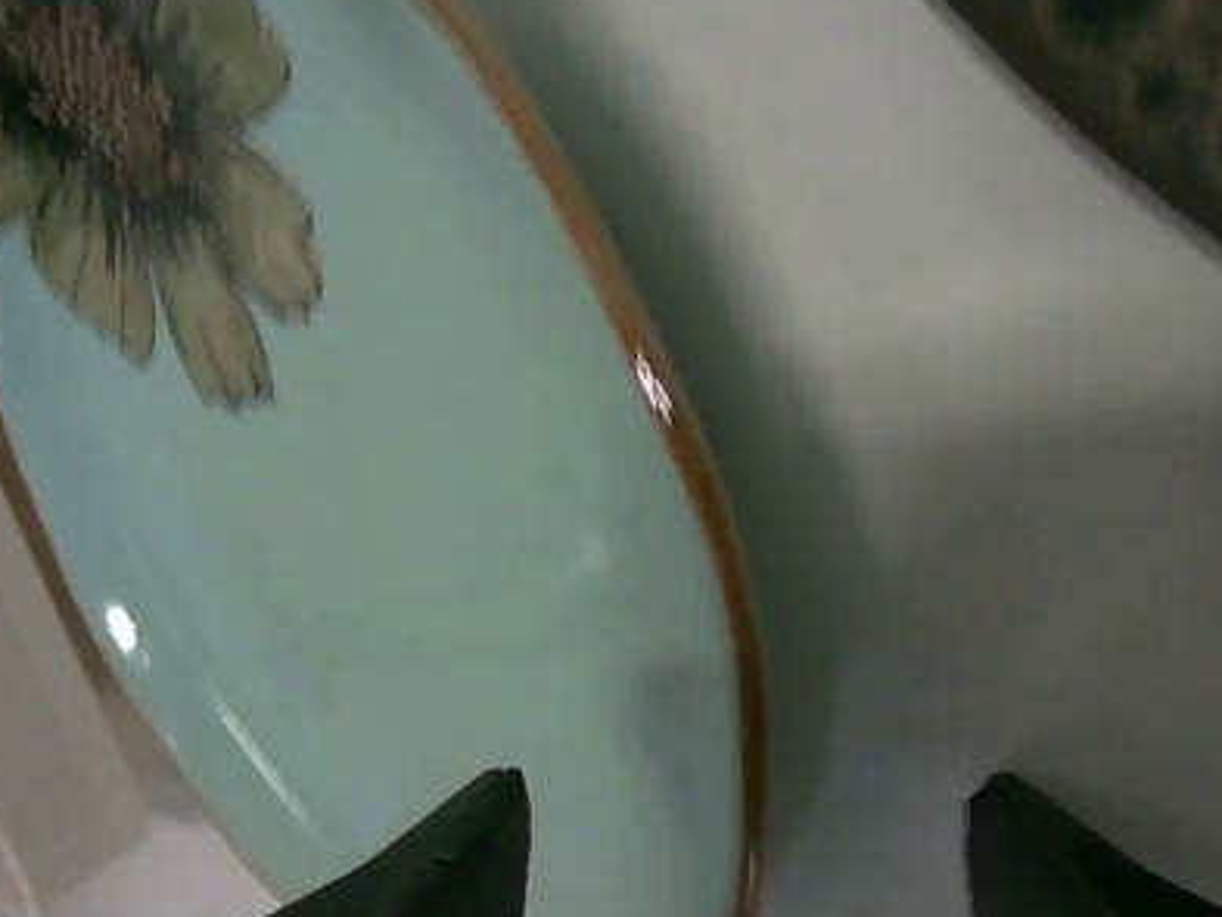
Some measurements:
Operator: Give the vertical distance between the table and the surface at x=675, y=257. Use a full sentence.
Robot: Measured up from the table, the surface at x=675, y=257 is at 0.0 inches.
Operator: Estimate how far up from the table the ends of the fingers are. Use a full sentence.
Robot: To bring its tips level with the table, the hand must descend 0.6 inches.
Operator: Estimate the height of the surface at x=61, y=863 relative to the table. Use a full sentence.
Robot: The surface at x=61, y=863 is 1.4 inches above the table.
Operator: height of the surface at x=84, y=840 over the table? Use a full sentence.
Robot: Relative to the table, the height of the surface at x=84, y=840 is 1.2 inches.
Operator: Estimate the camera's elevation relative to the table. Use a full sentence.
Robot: The lens's height over the table is 4.2 inches.
